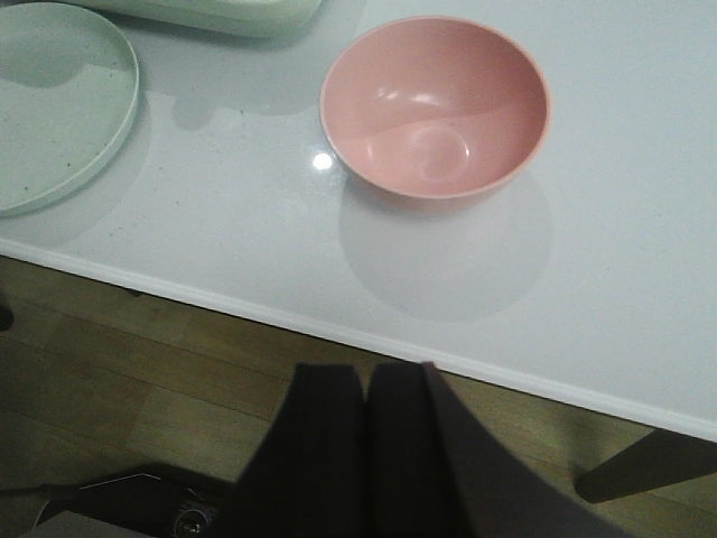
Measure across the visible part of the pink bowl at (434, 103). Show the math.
Real size ≈ 13.2 cm
Edges: (320, 107), (548, 107)
Size in pixels = 548 - 320 = 228 px
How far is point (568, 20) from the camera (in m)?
0.428
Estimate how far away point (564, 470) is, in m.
1.013
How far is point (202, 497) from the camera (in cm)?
94.2
